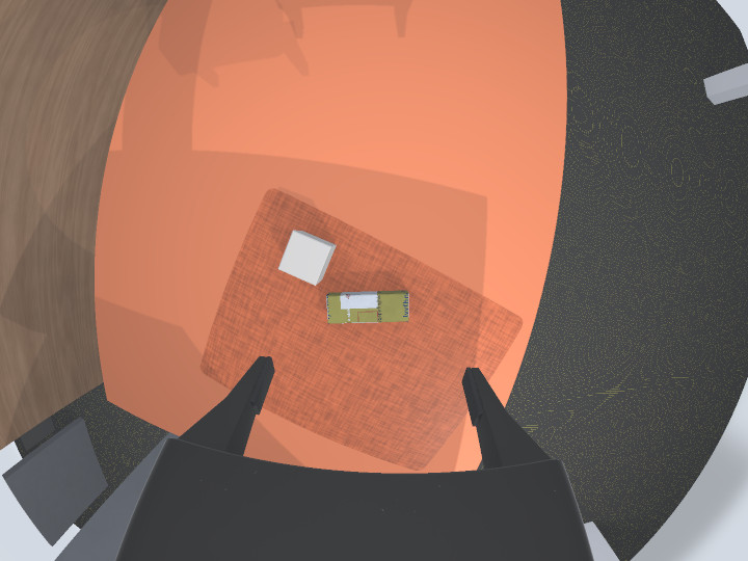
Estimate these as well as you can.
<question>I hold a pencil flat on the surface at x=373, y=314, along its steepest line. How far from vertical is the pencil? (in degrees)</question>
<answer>~90°.</answer>
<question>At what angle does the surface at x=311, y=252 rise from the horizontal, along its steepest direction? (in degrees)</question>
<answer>~0°.</answer>
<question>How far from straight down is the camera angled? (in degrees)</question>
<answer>~9°.</answer>
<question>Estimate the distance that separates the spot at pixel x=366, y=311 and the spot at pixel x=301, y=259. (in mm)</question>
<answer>~88 mm.</answer>
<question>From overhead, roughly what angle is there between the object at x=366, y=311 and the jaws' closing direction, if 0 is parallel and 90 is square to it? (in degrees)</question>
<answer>~5°.</answer>
